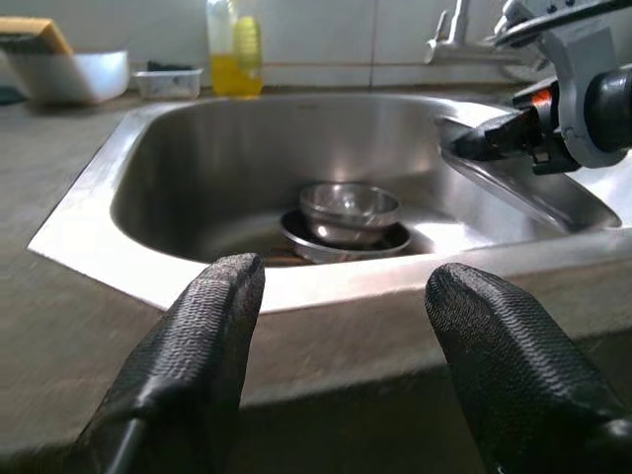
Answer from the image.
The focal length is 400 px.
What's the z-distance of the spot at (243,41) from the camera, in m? Estimated at 0.506 m.
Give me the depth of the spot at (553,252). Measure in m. It's roughly 0.184 m from the lens.
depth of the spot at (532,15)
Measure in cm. Roughly 22.8 cm.
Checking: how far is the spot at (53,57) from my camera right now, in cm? The spot at (53,57) sits about 42.5 cm away.
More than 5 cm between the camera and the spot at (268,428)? Yes.
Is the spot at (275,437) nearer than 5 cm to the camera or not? No.
